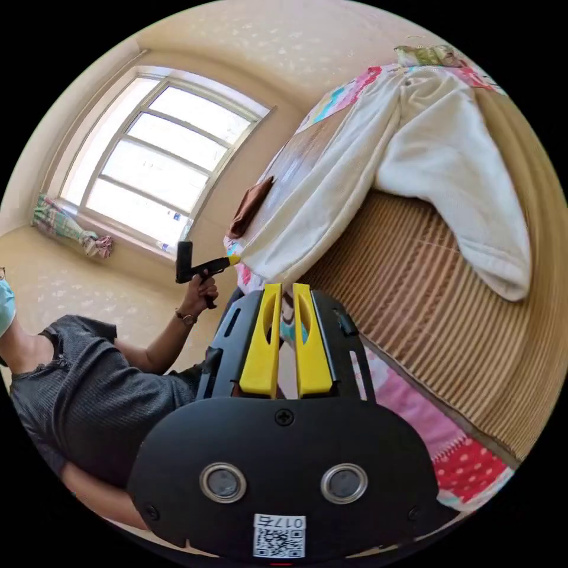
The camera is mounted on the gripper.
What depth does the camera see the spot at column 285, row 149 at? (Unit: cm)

87.9 cm, roughly.

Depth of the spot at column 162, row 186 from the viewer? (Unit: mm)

Somewhere near 1204 mm.

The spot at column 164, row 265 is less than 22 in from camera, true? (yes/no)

no

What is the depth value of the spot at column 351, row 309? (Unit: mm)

Depth: 220 mm.

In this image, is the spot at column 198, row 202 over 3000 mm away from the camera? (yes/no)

no

